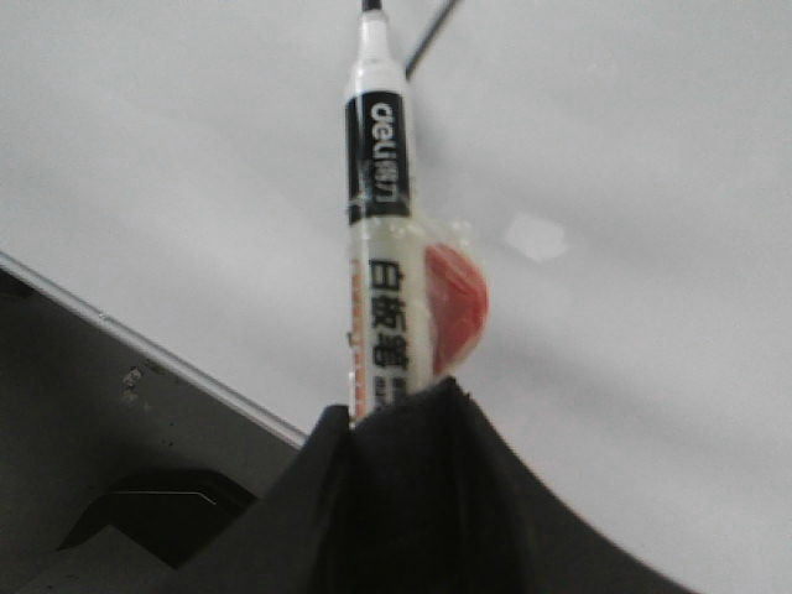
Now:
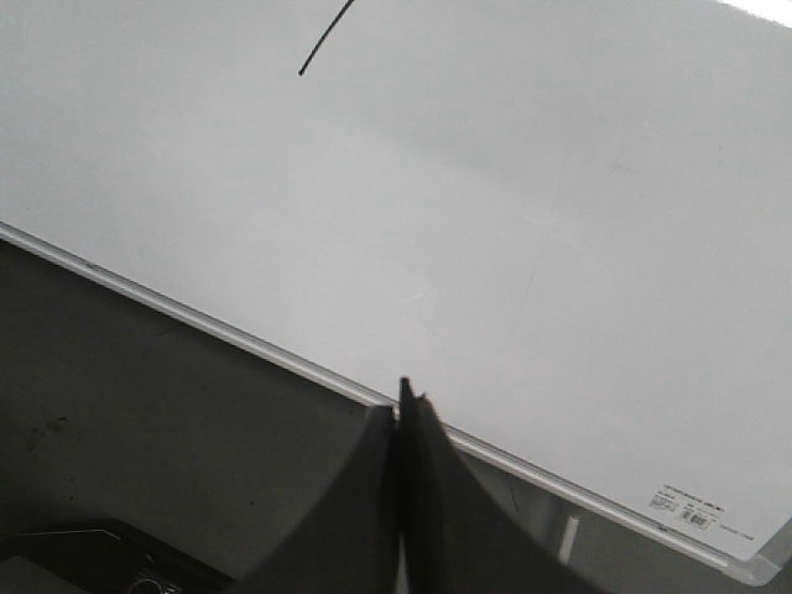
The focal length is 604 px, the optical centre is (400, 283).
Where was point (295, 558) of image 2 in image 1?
on the gripper
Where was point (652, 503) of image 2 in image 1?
out of view
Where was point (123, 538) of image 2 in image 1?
[219, 498]
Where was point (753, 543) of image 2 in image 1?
out of view
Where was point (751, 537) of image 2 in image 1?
out of view
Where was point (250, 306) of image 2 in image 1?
hidden
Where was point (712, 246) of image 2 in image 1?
out of view
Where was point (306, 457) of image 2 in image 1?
hidden
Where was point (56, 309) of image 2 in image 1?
hidden
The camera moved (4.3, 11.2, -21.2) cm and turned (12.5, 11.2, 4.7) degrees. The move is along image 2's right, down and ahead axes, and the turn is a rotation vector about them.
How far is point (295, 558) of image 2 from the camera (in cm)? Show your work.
In image 1: it moves with the camera, so can't triangulate
Depth ~ 6.8 cm
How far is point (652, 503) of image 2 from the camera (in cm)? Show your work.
In image 1: out of view, so can't triangulate
Depth ~ 47.6 cm
